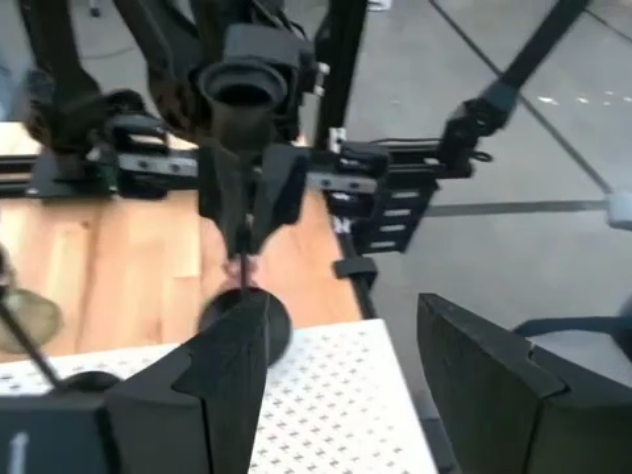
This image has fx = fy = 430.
Q: Give me the range from the camera to the surface at <390, 319>.
[A] 3.0 m
[B] 0.4 m
[C] 0.8 m
[D] 1.6 m
A: D
Q: Compute the depth of the cup at <241, 86> in camera coordinates. Roughly is fine.
A: 0.2 m
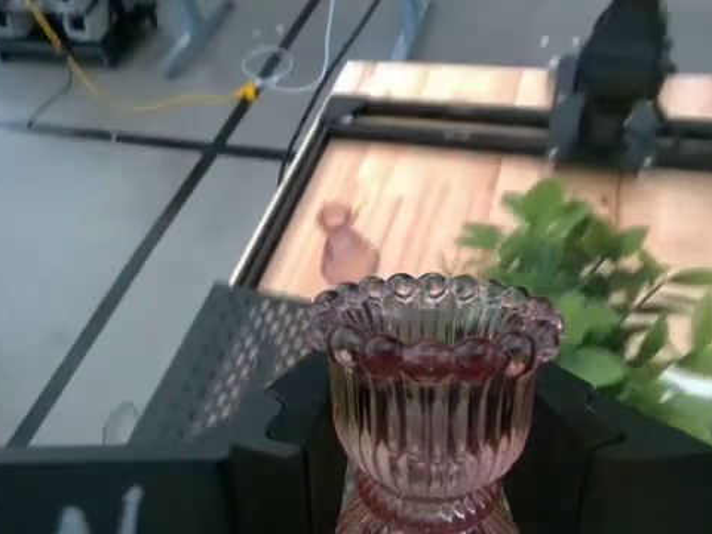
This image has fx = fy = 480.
Q: Give me the range from the camera to the surface at <92, 30>.
[A] 7.3 m
[B] 2.5 m
[C] 4.3 m
A: B
Q: Compute the depth of the surface at <672, 422> in camera coordinates.
[A] 0.2 m
[B] 0.3 m
A: A
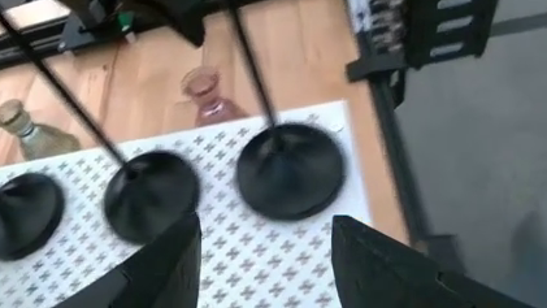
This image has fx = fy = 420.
Q: Give me the range from the camera to the surface at <545, 30>.
[A] 1.6 m
[B] 0.5 m
[C] 0.9 m
[D] 2.9 m
A: A
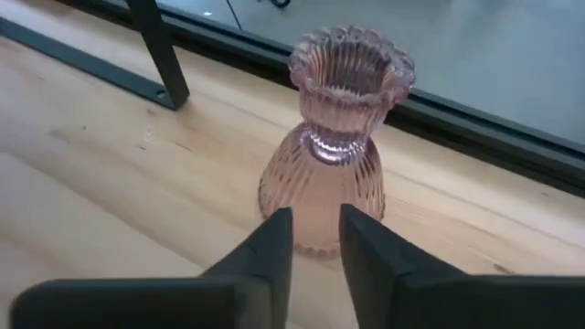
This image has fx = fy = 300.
Q: Give me the range from the camera to the surface at <494, 126>.
[A] 0.1 m
[B] 0.2 m
A: B
